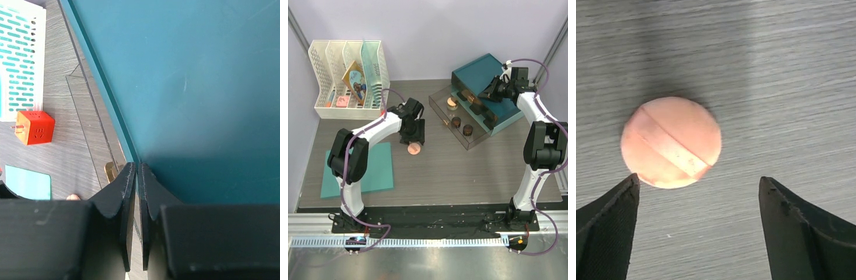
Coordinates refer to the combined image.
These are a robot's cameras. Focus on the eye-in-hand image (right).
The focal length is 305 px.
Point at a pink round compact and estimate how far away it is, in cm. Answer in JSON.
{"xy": [671, 142], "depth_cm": 17.0}
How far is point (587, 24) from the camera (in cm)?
14.4
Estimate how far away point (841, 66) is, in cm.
17.9
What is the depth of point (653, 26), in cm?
14.9
